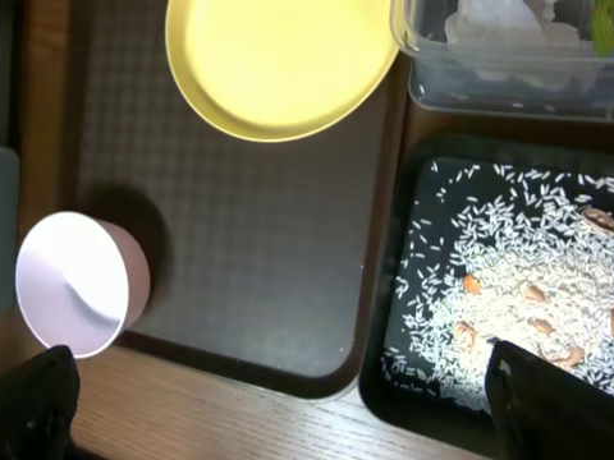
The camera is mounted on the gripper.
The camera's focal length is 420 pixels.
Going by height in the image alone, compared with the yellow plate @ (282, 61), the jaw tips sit lower.
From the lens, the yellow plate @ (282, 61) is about 32 centimetres away.
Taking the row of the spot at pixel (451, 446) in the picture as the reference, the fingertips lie above it.
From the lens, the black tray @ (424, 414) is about 28 centimetres away.
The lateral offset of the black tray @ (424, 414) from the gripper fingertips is 10 centimetres right.
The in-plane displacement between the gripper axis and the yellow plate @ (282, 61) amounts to 0 centimetres right and 6 centimetres up.
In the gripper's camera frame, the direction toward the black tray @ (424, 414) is down.
